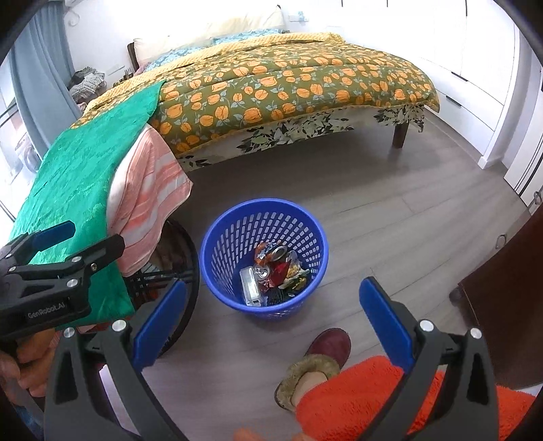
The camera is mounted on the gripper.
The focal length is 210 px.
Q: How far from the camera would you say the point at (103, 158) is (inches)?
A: 11.6 in.
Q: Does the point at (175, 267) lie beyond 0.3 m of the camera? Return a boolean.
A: True
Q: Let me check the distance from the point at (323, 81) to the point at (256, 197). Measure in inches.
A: 19.8 in.
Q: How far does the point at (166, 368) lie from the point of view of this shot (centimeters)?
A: 47.6 cm.
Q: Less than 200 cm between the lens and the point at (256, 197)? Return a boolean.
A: True
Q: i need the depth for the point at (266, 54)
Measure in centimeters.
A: 68.4 cm.
